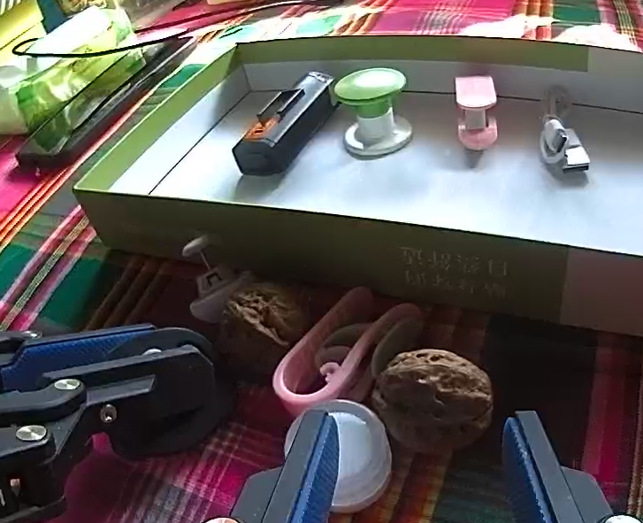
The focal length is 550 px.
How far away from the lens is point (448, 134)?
249mm

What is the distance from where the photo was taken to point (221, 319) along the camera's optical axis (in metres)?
0.174

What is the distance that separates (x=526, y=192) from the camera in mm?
210

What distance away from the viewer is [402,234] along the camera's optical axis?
0.523 ft

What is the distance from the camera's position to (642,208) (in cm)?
18.8

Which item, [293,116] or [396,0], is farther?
[396,0]

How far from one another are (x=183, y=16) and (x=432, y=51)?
37.7cm

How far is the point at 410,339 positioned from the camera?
0.165 meters

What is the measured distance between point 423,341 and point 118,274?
14.3 centimetres

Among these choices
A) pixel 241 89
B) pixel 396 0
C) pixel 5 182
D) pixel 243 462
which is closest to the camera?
pixel 243 462

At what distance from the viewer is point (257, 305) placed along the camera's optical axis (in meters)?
0.168

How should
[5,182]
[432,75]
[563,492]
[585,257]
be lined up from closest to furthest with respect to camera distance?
[563,492] → [585,257] → [432,75] → [5,182]

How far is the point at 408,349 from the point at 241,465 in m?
0.063

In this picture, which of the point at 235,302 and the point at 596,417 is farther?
the point at 235,302

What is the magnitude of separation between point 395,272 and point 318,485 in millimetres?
90

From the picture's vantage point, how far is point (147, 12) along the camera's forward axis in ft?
1.947

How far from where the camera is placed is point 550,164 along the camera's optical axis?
8.61 inches

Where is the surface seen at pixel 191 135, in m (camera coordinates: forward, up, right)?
(0.292, 0.069, -0.073)

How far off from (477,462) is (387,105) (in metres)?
0.164

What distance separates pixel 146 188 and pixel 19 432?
0.605 feet

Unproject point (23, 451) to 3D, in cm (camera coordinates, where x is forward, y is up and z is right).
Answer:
(9.2, -3.6, -6.1)

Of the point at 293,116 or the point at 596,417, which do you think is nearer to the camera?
the point at 596,417

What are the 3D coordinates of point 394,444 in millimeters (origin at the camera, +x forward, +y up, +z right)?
(149, -52, 20)
